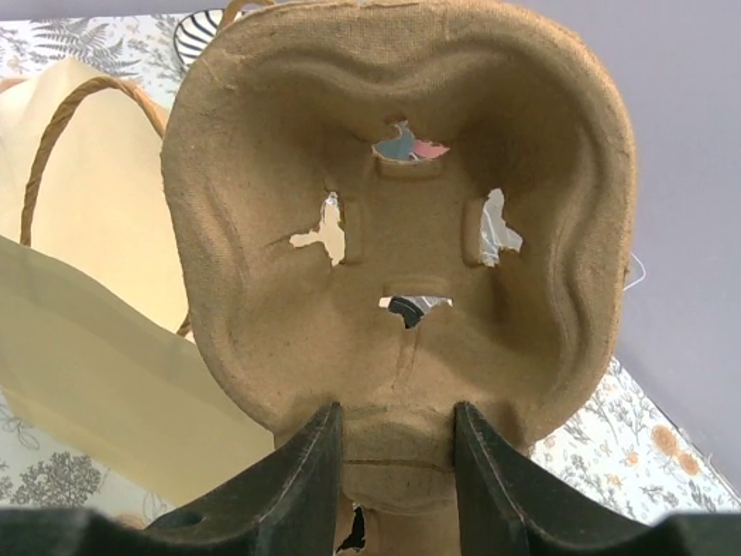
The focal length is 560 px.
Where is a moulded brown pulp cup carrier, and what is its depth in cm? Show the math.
Position in the image: (285, 102)
Opposite edges: (181, 259), (628, 254)
Apparent size = √((628 - 181)² + (259 - 254)²) = 447 px
Physical size ≈ 10.3 cm
Depth = focal length · physical size / apparent size = 560 · 10.3 / 447 = 12.9 cm
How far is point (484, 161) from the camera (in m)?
0.148
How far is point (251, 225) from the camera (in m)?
0.137
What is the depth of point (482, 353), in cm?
15.7
